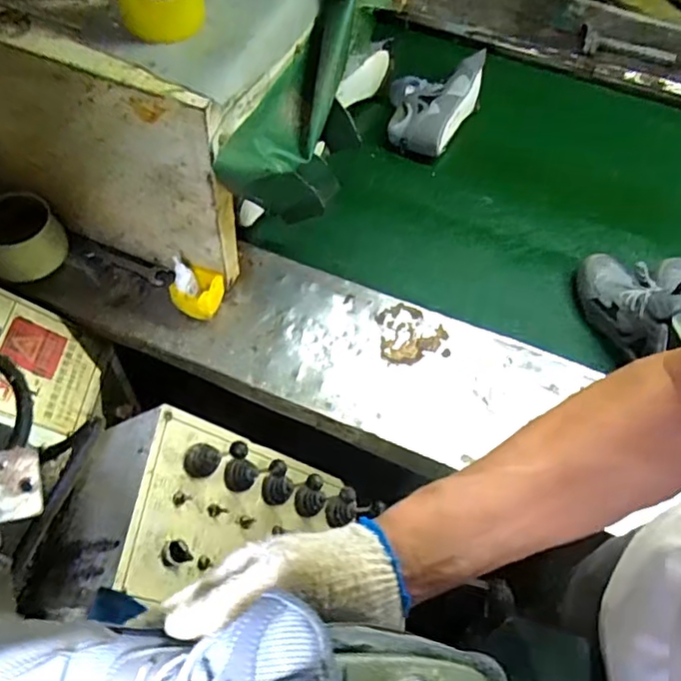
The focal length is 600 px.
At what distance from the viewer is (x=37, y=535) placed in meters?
0.771

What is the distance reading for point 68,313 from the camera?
2.939 feet

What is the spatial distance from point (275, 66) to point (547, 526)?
0.672 m

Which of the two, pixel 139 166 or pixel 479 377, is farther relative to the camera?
pixel 479 377

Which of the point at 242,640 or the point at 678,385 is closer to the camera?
the point at 242,640

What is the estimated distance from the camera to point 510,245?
3.583 ft

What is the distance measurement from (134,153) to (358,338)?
412mm

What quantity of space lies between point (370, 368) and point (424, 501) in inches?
19.93

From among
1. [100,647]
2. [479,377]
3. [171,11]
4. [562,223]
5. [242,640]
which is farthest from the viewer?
[562,223]

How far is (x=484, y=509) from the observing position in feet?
1.273

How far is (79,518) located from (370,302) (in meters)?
0.507

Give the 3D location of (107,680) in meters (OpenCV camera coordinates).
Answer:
(-0.114, 0.166, 0.293)

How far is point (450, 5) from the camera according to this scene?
4.490 feet

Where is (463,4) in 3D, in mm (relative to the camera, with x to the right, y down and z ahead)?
(282, -769, 1364)

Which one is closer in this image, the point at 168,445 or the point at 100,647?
the point at 100,647

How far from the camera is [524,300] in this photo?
106.6cm

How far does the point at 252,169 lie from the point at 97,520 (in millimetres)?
464

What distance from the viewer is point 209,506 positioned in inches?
28.01

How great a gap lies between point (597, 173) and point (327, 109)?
1.944 ft

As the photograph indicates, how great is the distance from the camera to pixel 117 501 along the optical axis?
0.681 meters

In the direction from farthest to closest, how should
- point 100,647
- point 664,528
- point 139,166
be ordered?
point 139,166 > point 664,528 > point 100,647

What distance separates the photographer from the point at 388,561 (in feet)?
1.200

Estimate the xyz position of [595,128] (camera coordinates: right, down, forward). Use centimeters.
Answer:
(51.3, -42.8, 121.7)
